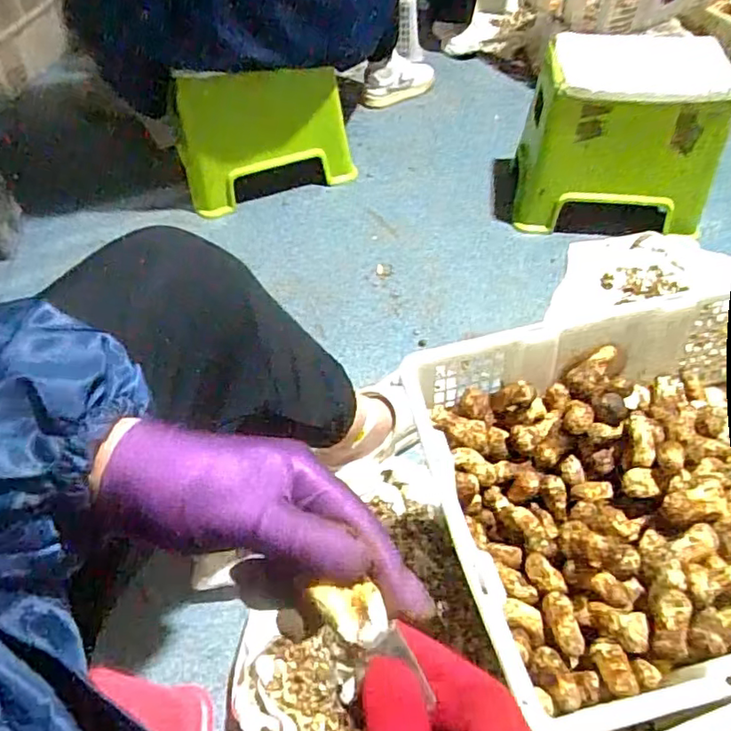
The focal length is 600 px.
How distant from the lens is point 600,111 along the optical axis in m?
1.026

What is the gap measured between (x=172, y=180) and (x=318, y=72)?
0.420 meters

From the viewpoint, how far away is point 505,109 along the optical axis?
147.0cm

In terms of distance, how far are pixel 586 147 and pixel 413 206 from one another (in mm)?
366

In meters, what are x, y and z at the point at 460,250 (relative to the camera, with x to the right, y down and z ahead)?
(0.190, -0.231, 1.182)

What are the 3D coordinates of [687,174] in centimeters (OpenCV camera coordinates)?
(59.4, -35.3, 108.5)

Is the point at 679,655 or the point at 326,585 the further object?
the point at 679,655

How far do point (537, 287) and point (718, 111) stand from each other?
0.416 m

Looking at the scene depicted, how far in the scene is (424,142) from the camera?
4.634 feet

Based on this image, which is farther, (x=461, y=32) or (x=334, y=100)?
(x=461, y=32)

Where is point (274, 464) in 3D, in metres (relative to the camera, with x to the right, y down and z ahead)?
(-0.041, 0.045, 0.269)

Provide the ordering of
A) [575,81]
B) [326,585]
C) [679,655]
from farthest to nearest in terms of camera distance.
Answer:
[575,81]
[679,655]
[326,585]

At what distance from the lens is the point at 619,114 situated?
101.8 centimetres

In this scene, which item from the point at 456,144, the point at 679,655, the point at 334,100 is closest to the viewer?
the point at 679,655

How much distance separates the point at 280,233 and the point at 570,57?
0.635 metres

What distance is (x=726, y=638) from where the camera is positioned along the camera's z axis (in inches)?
17.88

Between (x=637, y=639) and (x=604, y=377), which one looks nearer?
(x=637, y=639)

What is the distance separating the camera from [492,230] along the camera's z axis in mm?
1217

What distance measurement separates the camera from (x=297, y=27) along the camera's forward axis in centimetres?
129.1

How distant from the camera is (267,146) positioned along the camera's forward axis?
1.263 metres

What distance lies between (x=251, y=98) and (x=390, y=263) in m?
0.434

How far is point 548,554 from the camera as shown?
1.829 feet

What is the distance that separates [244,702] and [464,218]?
955 mm
